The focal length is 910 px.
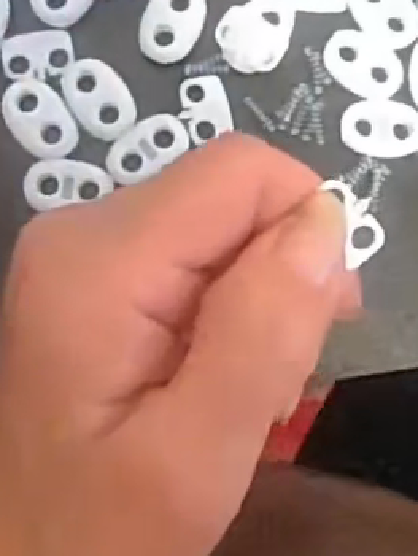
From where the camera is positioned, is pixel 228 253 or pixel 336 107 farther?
pixel 336 107

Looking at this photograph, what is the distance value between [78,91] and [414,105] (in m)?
0.089

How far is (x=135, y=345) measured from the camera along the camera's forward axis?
0.166 metres

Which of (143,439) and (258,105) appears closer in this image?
(143,439)

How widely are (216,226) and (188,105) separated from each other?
79mm

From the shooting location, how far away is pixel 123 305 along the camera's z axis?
166mm

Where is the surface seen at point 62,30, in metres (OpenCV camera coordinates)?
(-0.038, -0.065, 0.238)

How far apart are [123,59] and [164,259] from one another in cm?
9.2

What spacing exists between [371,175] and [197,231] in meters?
0.086

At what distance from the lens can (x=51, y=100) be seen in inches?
9.30

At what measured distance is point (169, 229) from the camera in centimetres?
16.7

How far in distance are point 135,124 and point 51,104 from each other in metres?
0.022

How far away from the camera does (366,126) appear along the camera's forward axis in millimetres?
239

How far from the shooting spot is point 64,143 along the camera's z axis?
23.7cm

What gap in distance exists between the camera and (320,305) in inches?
6.67

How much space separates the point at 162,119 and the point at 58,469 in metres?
0.102

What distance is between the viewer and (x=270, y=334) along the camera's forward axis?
0.159m

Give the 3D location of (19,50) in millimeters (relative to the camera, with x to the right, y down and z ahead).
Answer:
(-49, -60, 239)

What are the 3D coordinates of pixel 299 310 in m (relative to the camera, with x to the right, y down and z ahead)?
(0.016, 0.006, 0.164)

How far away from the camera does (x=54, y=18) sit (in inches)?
9.30

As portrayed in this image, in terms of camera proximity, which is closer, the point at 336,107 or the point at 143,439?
the point at 143,439
